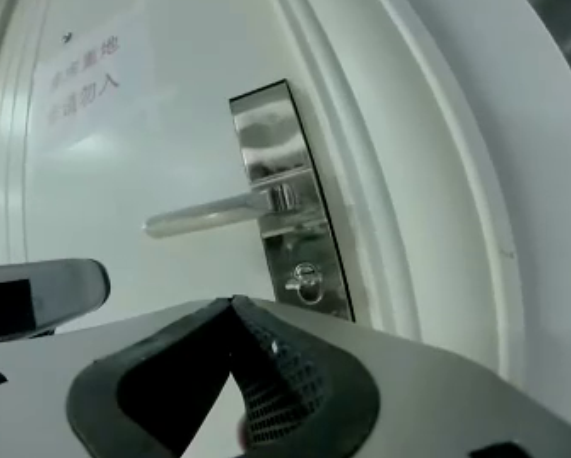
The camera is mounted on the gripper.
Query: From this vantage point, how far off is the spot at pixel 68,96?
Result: 11.6 in
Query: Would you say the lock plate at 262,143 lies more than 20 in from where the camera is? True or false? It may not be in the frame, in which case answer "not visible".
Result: false
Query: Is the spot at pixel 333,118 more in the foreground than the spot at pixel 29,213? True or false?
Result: true
